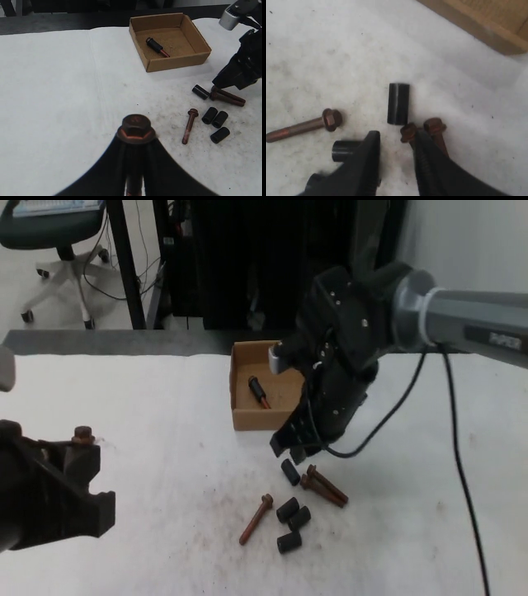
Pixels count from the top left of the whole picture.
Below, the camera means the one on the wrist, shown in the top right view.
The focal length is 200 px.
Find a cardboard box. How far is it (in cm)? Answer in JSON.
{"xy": [479, 24], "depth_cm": 14.0}
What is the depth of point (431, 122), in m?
0.169
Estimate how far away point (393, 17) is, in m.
0.180
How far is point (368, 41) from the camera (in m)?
0.183
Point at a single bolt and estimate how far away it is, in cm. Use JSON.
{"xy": [305, 128], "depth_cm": 18.0}
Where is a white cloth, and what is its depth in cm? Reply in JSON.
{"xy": [327, 49], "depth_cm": 18.6}
